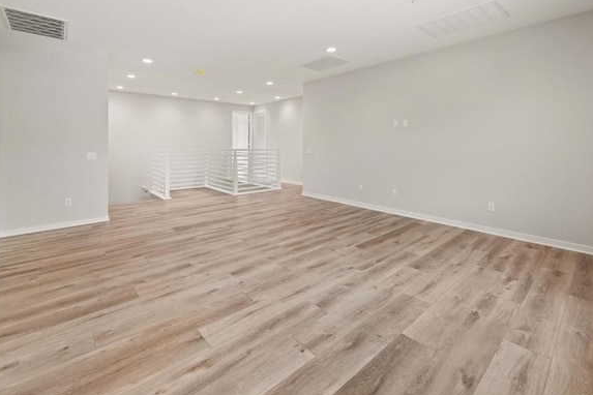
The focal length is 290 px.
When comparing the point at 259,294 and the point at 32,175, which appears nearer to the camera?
the point at 259,294

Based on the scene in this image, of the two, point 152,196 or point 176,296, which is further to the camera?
point 152,196

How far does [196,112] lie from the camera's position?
386 inches

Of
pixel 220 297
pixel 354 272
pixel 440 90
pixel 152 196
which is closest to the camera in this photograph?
pixel 220 297

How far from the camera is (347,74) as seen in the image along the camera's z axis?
6.16 meters

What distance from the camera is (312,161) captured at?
7222mm

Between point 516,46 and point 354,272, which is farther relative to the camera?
point 516,46

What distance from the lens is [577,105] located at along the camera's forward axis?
340 cm

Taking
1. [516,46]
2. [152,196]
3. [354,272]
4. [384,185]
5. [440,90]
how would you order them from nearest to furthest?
[354,272], [516,46], [440,90], [384,185], [152,196]

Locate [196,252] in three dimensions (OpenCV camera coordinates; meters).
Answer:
(-1.15, 0.64, 3.40)

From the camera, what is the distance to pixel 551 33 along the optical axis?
3.56 meters

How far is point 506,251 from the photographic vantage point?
3434mm

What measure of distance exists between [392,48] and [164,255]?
4.43m

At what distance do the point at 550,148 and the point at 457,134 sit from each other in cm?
117

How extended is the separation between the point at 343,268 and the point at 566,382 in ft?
5.75

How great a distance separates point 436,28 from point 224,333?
4.31 m

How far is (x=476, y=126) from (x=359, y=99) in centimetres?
236

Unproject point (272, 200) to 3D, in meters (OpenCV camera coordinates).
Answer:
(-0.54, 0.06, 6.79)

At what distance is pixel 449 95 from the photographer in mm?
4563

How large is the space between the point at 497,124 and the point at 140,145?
29.6ft

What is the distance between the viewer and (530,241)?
3815 mm

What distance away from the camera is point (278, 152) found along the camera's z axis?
8271 mm

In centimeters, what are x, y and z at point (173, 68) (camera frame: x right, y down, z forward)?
(-243, -254, 587)
